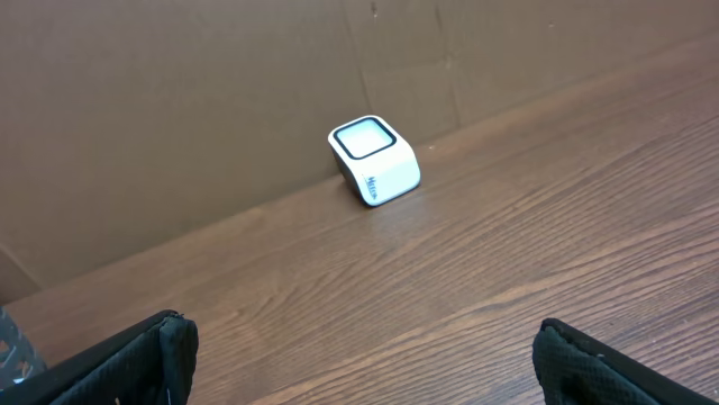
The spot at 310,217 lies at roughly 53.1 cm from the camera.
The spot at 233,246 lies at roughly 52.4 cm from the camera.
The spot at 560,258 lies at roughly 32.4 cm from the camera.
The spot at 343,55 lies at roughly 56.0 cm from the camera.
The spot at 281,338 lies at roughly 34.4 cm from the camera.
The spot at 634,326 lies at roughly 25.2 cm from the camera.
